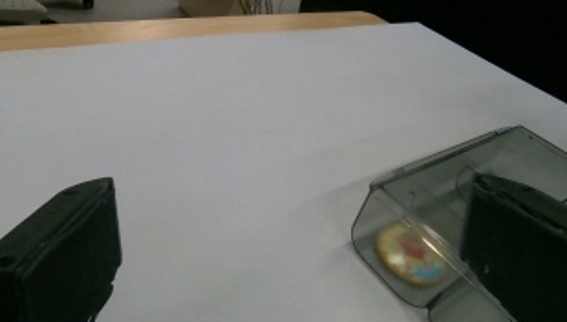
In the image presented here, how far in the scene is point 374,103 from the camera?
1.347 feet

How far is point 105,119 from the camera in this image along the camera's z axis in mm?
285

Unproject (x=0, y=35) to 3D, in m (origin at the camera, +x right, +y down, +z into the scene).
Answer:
(-0.284, -0.126, 0.376)

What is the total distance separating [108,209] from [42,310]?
0.97 inches

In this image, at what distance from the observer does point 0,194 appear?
211mm

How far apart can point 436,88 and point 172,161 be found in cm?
33.5

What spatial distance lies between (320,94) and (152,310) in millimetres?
272

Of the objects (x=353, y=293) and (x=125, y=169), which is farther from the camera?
(x=125, y=169)

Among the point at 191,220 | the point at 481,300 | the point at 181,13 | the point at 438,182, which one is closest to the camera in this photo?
the point at 481,300

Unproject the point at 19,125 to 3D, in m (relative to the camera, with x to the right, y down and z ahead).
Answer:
(-0.182, -0.025, 0.257)

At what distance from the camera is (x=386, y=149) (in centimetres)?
34.9

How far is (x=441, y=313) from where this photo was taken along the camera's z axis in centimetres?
20.9

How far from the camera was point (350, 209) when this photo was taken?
0.28 metres

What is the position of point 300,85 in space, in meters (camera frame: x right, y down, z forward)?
(0.016, -0.076, 0.403)

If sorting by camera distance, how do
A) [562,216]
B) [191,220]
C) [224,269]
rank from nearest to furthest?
1. [562,216]
2. [224,269]
3. [191,220]

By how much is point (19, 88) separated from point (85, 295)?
0.28 meters

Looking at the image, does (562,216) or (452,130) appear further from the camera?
(452,130)

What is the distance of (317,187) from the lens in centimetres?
28.6

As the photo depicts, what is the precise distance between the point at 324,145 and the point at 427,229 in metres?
0.14

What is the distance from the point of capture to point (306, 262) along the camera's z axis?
232 millimetres

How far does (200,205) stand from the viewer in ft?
0.80

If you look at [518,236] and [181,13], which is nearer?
[518,236]
